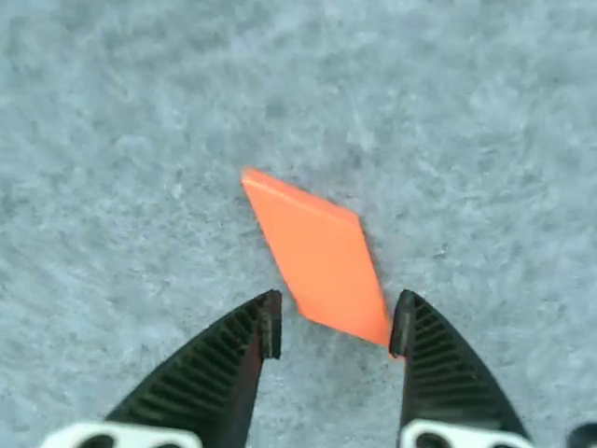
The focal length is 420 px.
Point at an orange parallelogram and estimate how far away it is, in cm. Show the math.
Position in the image: (313, 235)
Edge pixels: (281, 272), (364, 236)
Size in the image = √((364 - 281)² + (272 - 236)²) = 90 px
Real size ≈ 2.6 cm
Distance from the camera = focal length · real size / size in the image = 420 · 2.6 / 90 = 12.1 cm
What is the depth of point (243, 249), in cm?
12.9
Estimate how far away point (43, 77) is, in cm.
10.7
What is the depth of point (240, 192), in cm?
12.0
